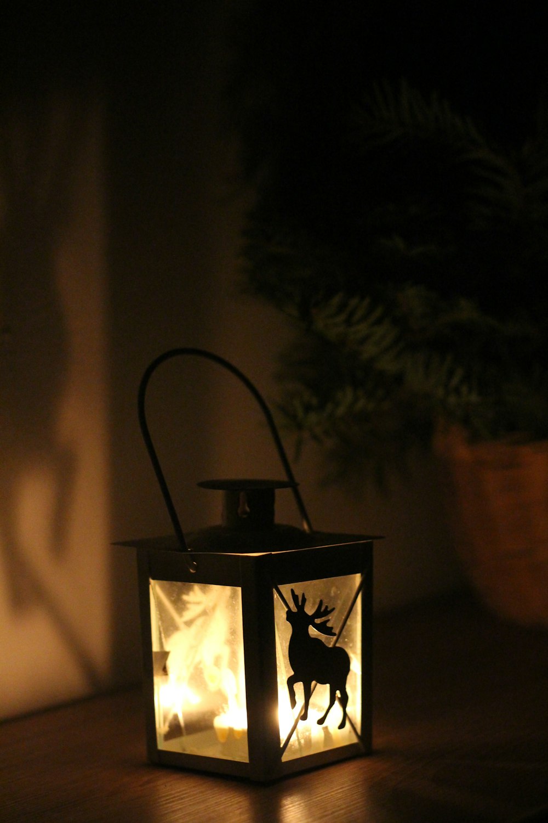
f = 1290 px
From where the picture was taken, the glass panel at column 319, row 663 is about 19.5 in away.
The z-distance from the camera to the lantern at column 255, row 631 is 19.0 in.
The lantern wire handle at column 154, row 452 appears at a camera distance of 19.9 in.
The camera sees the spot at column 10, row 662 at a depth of 23.0 in.
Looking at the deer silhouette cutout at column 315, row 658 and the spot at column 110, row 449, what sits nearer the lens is the deer silhouette cutout at column 315, row 658.
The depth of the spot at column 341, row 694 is 19.8 in.
